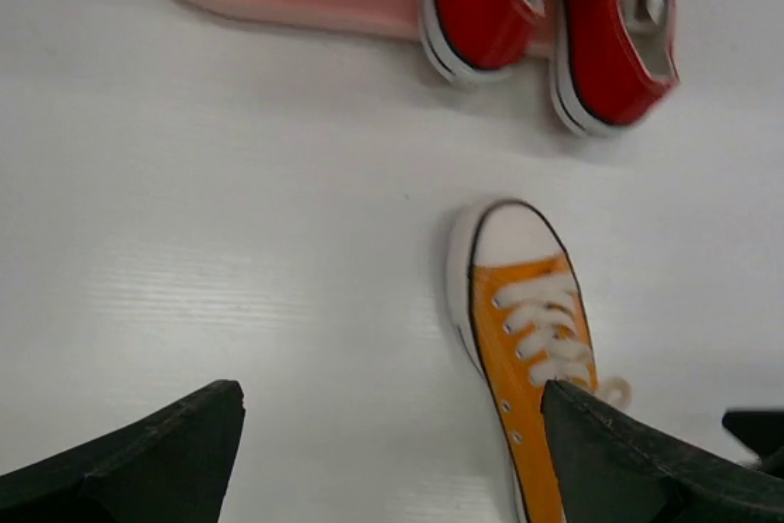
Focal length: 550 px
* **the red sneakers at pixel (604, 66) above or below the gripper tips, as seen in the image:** above
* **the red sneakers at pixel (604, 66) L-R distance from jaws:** right by 118 millimeters
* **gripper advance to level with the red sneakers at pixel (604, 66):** 239 millimeters
